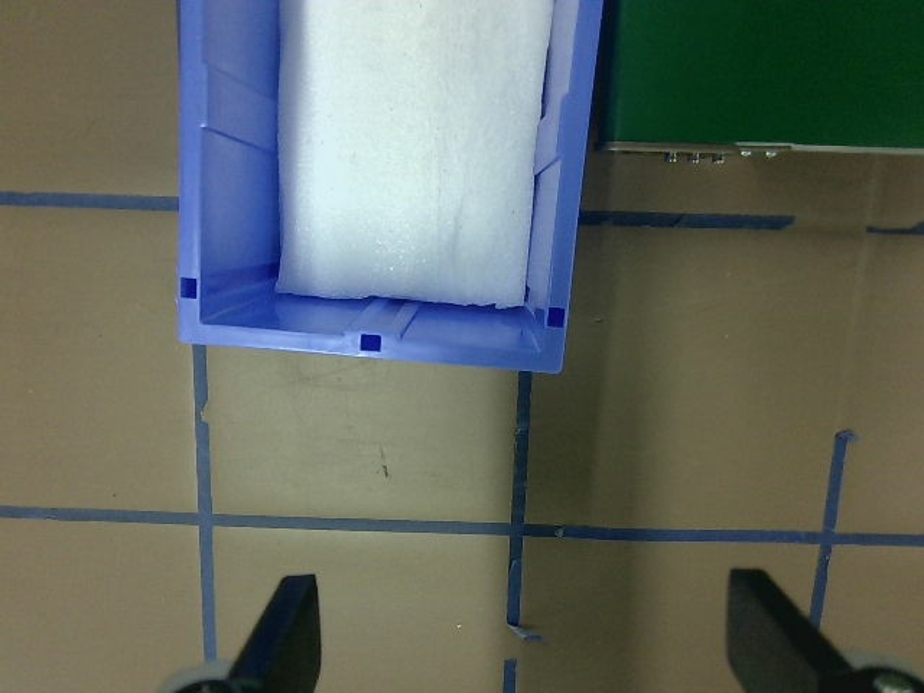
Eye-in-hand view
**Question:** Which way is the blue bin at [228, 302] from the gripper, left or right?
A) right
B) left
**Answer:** B)

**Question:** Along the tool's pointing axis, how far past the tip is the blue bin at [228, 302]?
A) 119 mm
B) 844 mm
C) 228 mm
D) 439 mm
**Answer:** C)

